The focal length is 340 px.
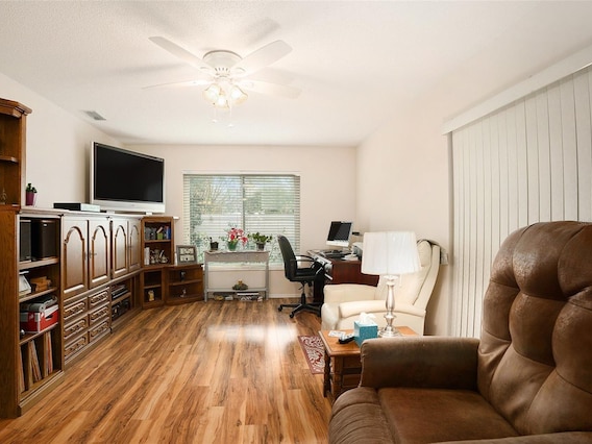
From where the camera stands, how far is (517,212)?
2.02 m

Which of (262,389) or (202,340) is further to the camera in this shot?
(202,340)

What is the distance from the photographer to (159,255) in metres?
4.86

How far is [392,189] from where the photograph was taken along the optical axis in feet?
12.8

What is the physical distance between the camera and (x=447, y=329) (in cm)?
274

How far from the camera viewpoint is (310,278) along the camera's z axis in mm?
4325

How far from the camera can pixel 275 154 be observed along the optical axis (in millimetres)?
5326

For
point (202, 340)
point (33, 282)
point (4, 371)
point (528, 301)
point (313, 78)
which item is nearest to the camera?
point (528, 301)

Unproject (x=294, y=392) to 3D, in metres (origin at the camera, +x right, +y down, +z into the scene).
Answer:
(-0.01, 1.18, 2.32)

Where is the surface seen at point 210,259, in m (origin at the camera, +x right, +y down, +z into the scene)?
(-1.26, 0.54, 4.82)

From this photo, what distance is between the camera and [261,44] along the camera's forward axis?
7.42ft

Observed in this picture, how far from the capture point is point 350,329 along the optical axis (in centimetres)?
245

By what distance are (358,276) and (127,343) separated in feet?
8.04

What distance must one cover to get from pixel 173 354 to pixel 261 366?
84 centimetres

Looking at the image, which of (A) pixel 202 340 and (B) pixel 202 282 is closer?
(A) pixel 202 340

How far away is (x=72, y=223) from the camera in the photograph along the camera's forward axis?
2757 millimetres

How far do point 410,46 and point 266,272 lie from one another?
377 cm

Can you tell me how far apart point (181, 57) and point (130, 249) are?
9.29 feet

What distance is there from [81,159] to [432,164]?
3.88 metres

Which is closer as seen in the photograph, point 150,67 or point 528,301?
point 528,301

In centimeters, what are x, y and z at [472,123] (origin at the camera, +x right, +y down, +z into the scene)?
(125, -70, 243)

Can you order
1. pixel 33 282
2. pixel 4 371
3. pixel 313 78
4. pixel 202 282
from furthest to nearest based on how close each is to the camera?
pixel 202 282
pixel 313 78
pixel 33 282
pixel 4 371

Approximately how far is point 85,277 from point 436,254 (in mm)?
3050
